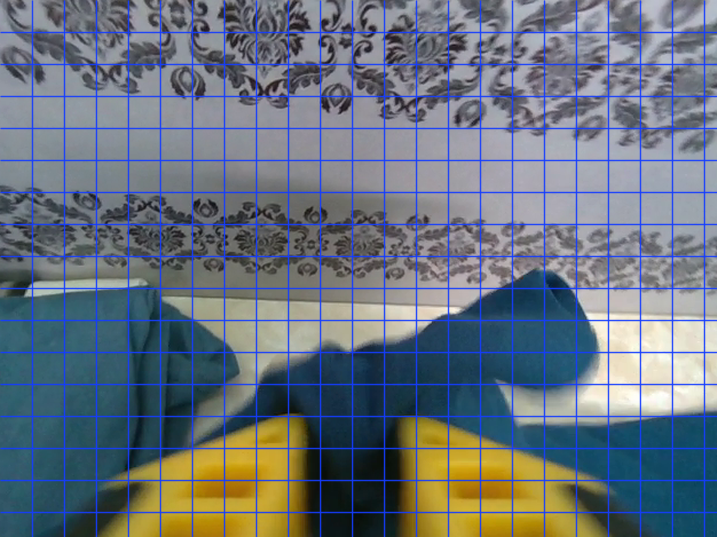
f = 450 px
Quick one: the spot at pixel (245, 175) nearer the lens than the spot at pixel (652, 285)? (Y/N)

Y

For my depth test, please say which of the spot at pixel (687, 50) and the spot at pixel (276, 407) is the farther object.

the spot at pixel (687, 50)

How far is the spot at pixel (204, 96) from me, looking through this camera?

0.183 m

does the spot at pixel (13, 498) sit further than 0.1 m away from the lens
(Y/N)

Y

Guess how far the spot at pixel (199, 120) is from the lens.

0.193 m

